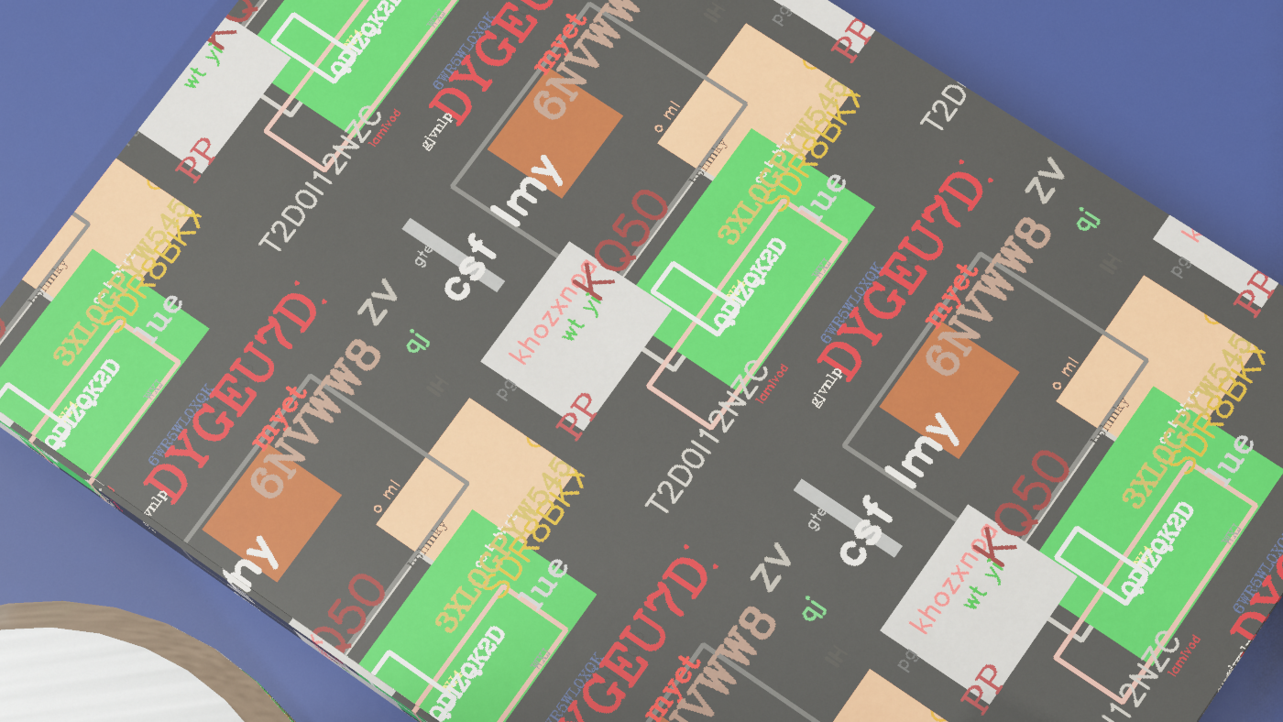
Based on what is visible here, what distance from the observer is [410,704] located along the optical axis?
1.578ft

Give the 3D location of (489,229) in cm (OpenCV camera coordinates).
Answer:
(-2.3, -2.0, 49.9)

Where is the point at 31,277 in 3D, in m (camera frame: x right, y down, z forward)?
(-0.092, -0.013, 0.502)

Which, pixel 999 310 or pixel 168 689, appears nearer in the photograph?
pixel 168 689

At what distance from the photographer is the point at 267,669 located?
0.497 metres

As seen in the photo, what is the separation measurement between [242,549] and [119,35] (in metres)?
0.091

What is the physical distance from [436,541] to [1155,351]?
109 mm

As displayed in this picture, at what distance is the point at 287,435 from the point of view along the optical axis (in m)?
0.492

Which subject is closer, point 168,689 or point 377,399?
point 168,689

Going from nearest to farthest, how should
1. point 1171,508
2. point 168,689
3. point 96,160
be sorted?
point 168,689, point 1171,508, point 96,160

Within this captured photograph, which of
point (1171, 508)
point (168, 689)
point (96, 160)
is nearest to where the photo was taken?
point (168, 689)

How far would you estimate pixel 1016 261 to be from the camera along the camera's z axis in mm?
492

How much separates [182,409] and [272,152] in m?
0.042

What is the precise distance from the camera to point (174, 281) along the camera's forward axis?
1.641 feet

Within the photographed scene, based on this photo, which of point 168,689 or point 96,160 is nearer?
point 168,689

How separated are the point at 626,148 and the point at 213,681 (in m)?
0.143

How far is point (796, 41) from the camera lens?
1.654 feet

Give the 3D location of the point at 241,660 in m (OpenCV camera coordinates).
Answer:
(-0.060, 0.045, 0.497)

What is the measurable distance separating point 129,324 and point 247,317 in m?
0.018

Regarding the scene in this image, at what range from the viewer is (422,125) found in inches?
19.86

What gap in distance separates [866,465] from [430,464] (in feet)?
0.210

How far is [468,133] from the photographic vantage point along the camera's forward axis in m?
0.504

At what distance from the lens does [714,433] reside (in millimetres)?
488
